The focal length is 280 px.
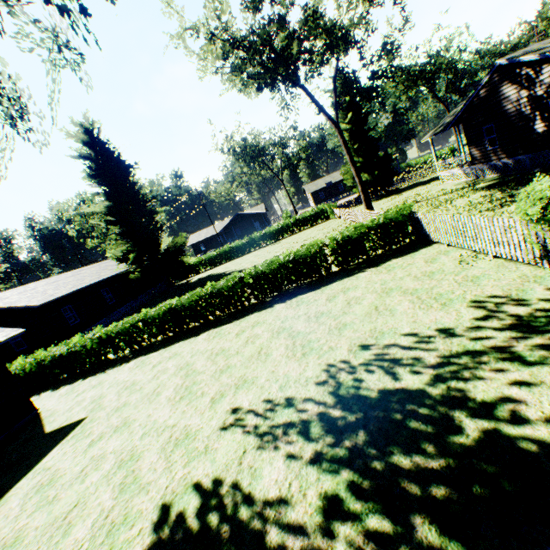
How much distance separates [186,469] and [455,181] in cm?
2889

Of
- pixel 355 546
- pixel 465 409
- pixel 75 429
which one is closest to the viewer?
pixel 355 546

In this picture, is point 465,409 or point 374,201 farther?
point 374,201

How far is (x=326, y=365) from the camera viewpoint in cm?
696

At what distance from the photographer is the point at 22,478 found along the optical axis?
25.5ft

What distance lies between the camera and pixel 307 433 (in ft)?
17.1

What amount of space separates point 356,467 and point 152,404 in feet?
22.8

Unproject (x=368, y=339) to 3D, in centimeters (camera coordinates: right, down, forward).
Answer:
(246, 171, 727)

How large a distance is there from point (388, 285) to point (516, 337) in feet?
15.4

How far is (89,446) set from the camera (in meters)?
7.92

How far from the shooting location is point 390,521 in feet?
11.2

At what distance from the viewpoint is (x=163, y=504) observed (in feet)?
16.5

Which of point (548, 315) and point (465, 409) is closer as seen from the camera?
point (465, 409)

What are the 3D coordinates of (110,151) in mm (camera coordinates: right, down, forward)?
(-17205, -12893, 28750)

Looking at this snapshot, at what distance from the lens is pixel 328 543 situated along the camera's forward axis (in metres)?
3.47

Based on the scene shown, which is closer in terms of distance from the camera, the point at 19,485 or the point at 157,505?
the point at 157,505

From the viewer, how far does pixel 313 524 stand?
12.3 feet

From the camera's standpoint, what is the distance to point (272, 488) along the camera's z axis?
175 inches

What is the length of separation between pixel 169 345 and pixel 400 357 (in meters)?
11.2

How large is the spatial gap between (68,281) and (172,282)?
15.5 m

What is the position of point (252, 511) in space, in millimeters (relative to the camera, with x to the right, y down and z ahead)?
(-351, 3649, 4238)

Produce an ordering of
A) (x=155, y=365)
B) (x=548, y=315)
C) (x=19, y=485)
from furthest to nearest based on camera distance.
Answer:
(x=155, y=365)
(x=19, y=485)
(x=548, y=315)

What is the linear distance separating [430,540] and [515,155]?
22.6 metres
